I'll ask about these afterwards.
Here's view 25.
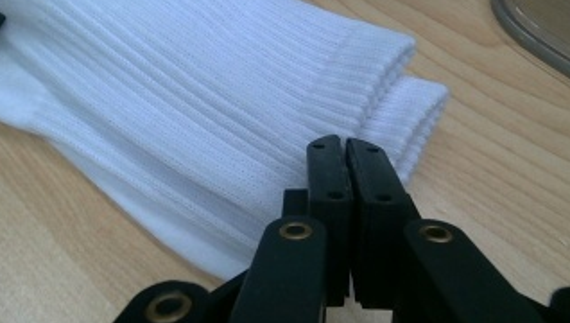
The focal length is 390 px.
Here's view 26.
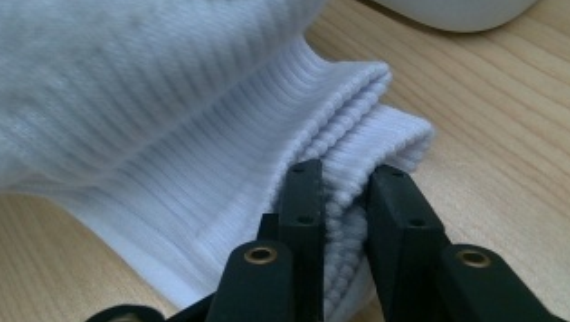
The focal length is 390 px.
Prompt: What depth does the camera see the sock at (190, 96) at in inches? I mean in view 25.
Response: 4.4 in

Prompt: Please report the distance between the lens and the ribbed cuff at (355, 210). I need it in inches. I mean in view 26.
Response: 3.6 in

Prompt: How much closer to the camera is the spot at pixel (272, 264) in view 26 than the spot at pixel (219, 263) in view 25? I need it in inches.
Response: 1.2 in

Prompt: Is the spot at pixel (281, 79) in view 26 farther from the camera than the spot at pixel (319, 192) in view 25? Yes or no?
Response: yes

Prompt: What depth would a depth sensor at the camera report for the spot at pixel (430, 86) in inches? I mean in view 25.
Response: 4.8 in

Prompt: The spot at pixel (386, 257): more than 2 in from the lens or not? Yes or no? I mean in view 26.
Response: yes

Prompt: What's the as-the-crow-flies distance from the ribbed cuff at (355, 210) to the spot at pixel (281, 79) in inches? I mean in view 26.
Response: 1.7 in

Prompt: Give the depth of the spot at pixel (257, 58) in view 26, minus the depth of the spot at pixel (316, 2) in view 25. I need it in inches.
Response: -2.3 in

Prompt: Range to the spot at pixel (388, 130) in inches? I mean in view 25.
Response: 4.4 in

